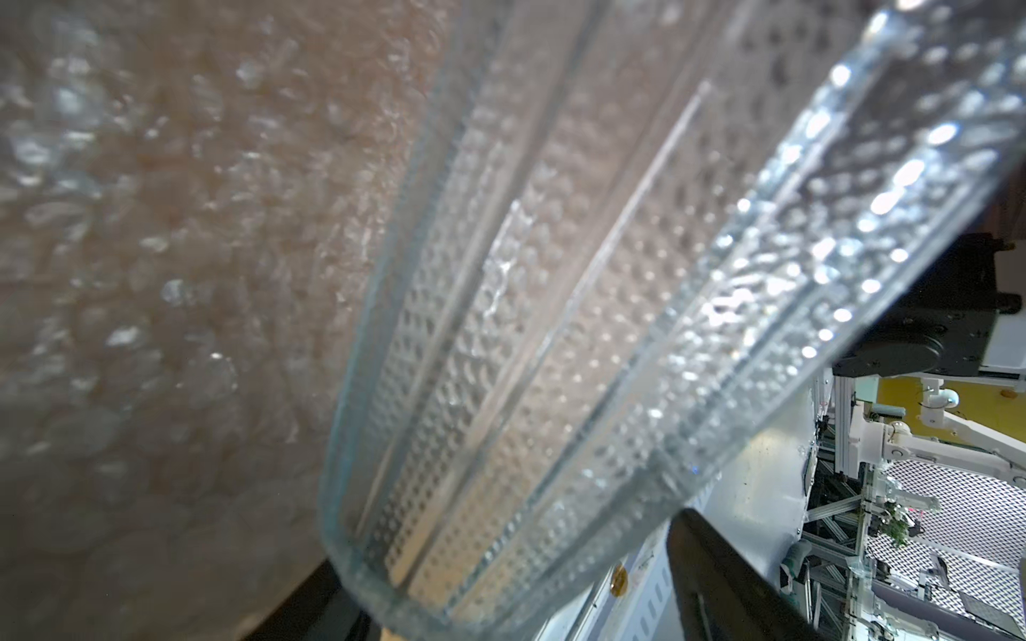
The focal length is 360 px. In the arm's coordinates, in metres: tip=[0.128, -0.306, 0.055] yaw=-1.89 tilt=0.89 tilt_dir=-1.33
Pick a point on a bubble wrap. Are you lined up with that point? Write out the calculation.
Bubble wrap: at (208, 132)
Where the gripper would land if lowered straight down: (431, 473)
Gap right in the picture ≈ -0.056 m
Gap up in the picture ≈ 0.090 m
Picture right, in the arm's axes = (cos(yaw), sin(yaw)) = (cos(-1.89), sin(-1.89)) = (-0.314, -0.949)
Picture up, in the arm's axes = (-sin(yaw), cos(yaw)) = (0.949, -0.314)
Move = gap right · picture right + gap up · picture up = -0.056 · (-0.314, -0.949) + 0.090 · (0.949, -0.314) = (0.103, 0.025) m
New position = tip + move = (0.128, -0.306) + (0.103, 0.025) = (0.231, -0.281) m
Length of the move = √(0.103² + 0.025²) = 0.106 m
Lined up (within 0.02 m)? 0.106 ≥ 0.02, so no
